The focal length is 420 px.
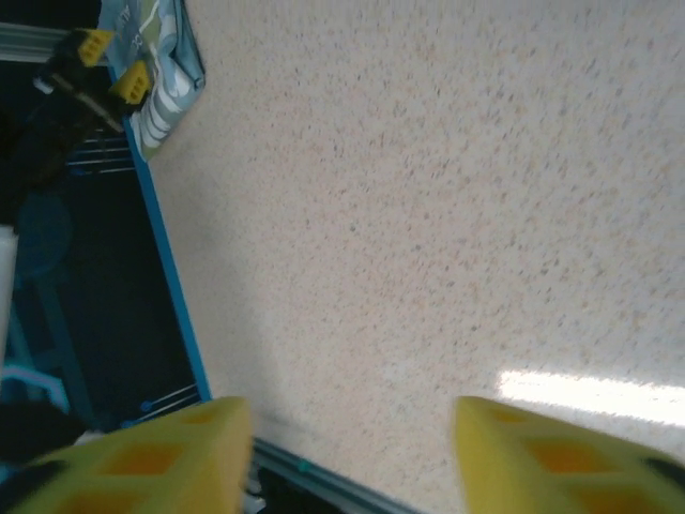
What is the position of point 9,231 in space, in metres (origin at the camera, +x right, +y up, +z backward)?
(-0.349, 0.031, -0.431)

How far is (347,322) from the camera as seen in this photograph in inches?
16.37

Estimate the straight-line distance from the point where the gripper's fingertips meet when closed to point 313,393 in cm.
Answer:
42.1

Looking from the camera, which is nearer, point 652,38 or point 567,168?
point 652,38

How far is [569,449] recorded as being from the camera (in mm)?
70

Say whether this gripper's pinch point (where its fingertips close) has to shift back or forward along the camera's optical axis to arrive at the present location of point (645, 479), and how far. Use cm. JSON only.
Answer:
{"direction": "back", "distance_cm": 3.6}

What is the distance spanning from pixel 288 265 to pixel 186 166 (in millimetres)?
251

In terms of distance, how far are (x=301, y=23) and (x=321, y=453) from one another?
0.47 m

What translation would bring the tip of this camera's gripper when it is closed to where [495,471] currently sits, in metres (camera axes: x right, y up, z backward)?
(0.023, 0.000, 0.025)

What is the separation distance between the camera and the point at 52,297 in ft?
2.22

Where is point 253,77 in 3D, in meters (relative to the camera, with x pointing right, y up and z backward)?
(-0.094, 0.191, -0.433)

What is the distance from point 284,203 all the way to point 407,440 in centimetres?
26.6

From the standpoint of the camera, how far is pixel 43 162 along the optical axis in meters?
0.47

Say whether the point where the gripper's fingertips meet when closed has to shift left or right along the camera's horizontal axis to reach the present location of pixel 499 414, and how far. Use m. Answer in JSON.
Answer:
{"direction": "right", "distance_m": 0.028}

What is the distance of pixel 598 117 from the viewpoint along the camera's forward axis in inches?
8.72

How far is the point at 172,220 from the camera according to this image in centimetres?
68.0

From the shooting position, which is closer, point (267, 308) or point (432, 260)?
point (432, 260)

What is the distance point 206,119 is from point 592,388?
0.49 metres

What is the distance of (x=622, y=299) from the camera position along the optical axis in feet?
0.77

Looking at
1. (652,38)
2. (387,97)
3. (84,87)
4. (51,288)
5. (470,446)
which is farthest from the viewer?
(51,288)

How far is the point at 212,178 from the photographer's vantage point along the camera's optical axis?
0.55m

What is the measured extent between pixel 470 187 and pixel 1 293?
1.505 ft

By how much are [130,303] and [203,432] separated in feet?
2.51

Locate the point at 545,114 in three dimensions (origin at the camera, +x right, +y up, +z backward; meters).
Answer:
(0.116, 0.085, -0.240)

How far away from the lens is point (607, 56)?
21.2 cm

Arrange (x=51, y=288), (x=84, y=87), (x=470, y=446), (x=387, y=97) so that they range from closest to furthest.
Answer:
(x=470, y=446) → (x=387, y=97) → (x=84, y=87) → (x=51, y=288)
